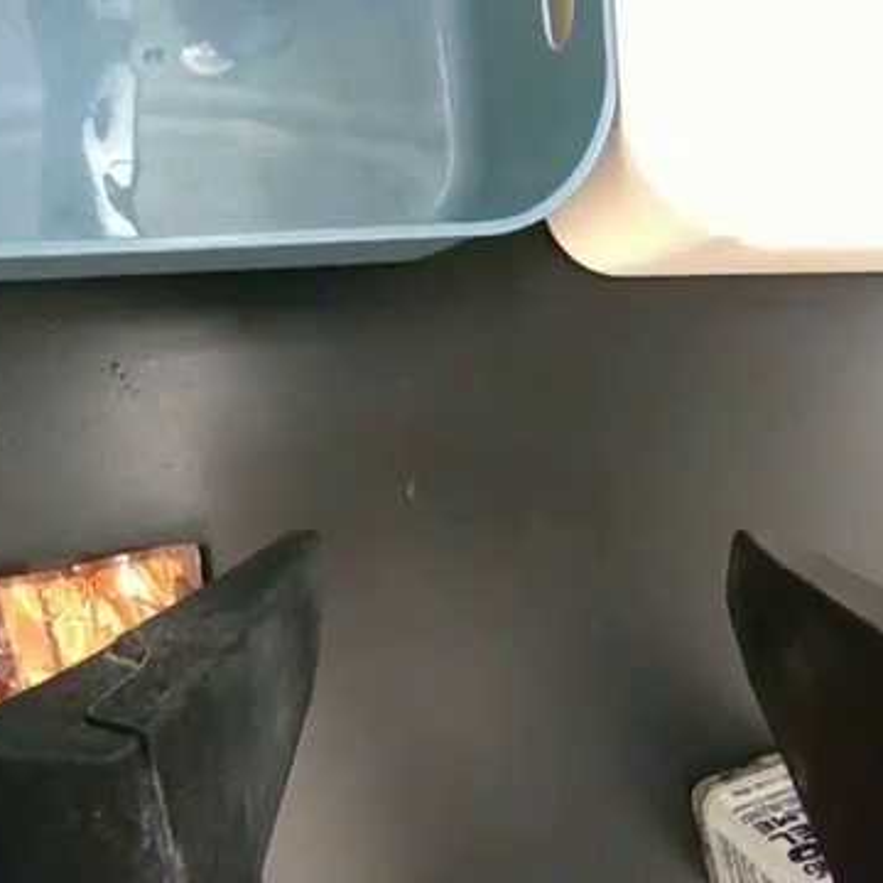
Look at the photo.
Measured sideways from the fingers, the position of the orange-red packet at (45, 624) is 117 millimeters to the left.
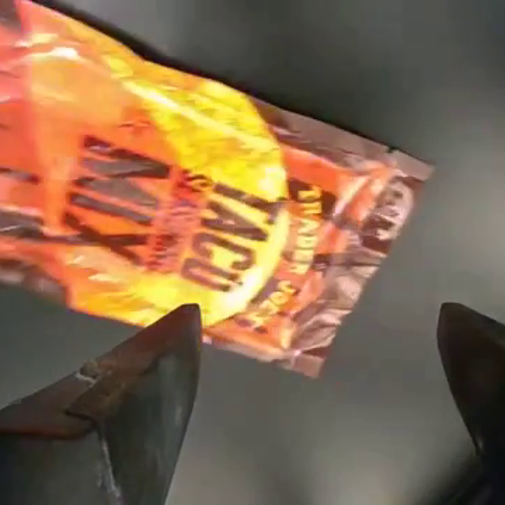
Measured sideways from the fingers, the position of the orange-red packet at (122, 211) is 59 millimeters to the left.
